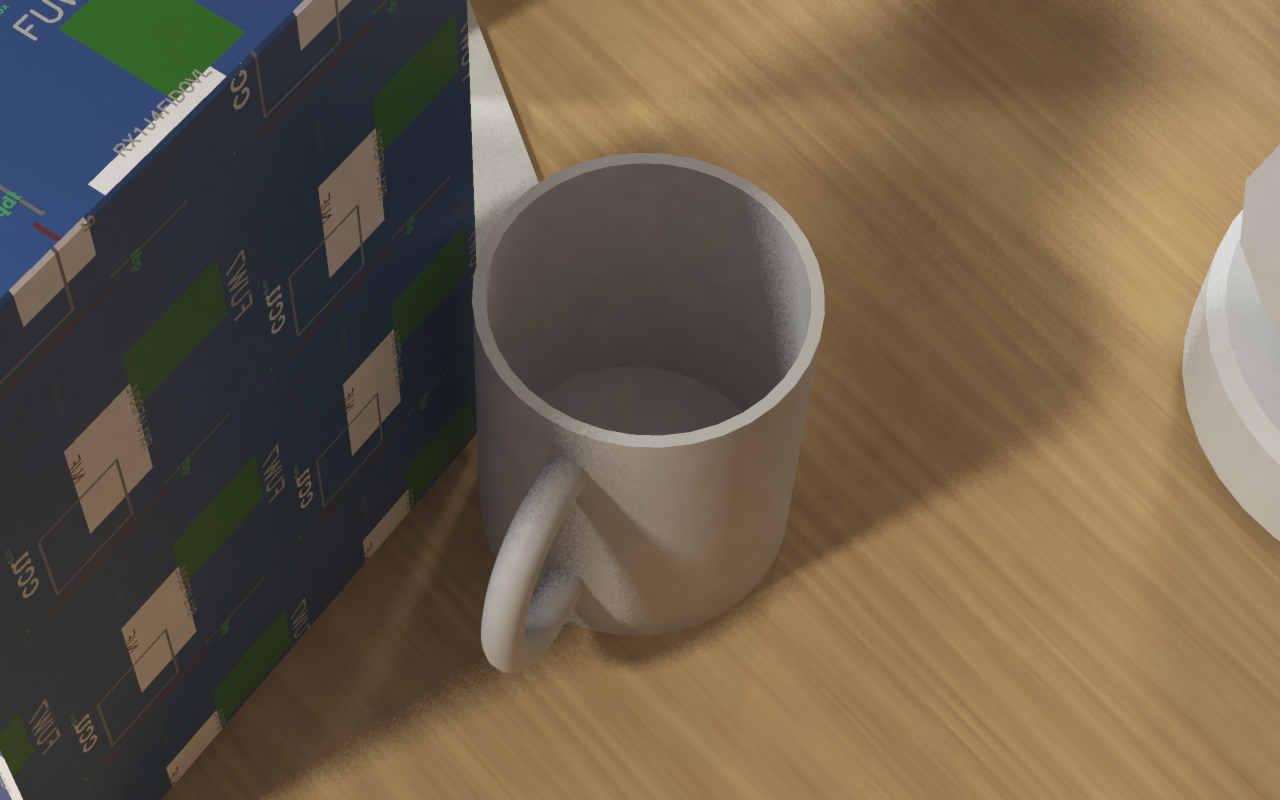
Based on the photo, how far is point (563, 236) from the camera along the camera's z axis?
591 millimetres

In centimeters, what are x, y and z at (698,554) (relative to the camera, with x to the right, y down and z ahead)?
(1.4, 3.6, 58.4)

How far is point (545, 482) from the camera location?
1.785 feet

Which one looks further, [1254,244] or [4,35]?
[1254,244]

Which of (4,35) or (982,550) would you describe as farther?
(982,550)

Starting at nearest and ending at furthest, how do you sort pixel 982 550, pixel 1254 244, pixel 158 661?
pixel 158 661
pixel 1254 244
pixel 982 550

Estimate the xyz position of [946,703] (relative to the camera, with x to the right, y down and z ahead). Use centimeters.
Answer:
(7.5, 7.4, 60.9)

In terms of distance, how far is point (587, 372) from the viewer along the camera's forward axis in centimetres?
65.0

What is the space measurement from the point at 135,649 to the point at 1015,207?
0.933 feet

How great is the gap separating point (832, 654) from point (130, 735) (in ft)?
0.567

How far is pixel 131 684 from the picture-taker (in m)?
0.535

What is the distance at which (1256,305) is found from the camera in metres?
0.631

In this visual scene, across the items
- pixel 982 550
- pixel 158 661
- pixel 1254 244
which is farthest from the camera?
pixel 982 550

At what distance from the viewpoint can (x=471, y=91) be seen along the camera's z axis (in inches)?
27.50

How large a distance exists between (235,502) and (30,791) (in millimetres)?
73

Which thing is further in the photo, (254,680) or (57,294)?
(254,680)

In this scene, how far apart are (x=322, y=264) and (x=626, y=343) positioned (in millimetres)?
150

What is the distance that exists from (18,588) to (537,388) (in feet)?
0.658

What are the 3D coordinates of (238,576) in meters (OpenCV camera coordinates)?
(-0.089, 0.039, 0.555)

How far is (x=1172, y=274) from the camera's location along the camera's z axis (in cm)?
67.8

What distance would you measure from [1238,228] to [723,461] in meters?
0.176

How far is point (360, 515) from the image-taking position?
23.61 inches

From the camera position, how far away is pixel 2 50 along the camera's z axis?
0.434 m
